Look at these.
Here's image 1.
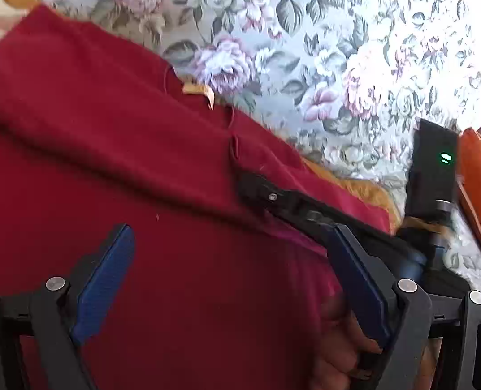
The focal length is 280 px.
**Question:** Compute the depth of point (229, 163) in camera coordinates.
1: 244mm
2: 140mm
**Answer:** 1

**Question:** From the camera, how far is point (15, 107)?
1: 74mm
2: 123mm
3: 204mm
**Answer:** 2

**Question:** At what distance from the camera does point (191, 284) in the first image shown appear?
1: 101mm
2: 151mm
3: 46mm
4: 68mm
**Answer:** 2

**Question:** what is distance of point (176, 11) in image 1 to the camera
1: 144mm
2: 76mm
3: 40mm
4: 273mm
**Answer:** 4

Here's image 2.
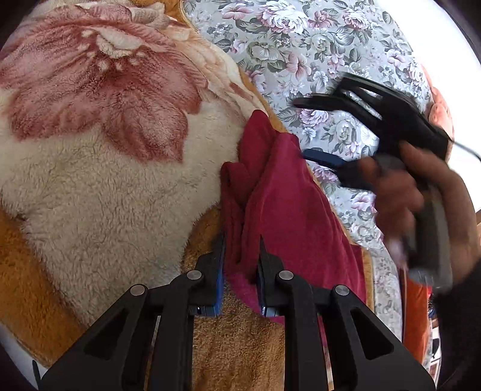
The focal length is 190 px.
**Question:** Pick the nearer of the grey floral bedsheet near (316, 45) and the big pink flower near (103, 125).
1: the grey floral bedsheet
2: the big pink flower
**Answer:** 2

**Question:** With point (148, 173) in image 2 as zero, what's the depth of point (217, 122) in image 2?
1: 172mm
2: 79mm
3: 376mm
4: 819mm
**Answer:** 2

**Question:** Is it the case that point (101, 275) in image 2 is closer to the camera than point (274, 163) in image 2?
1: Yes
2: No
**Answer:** 1

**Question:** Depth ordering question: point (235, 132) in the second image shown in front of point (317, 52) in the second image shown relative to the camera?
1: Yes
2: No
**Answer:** 1

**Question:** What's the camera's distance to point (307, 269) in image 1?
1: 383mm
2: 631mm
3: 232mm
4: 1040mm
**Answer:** 3

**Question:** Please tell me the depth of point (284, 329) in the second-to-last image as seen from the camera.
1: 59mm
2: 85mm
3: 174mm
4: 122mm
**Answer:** 3

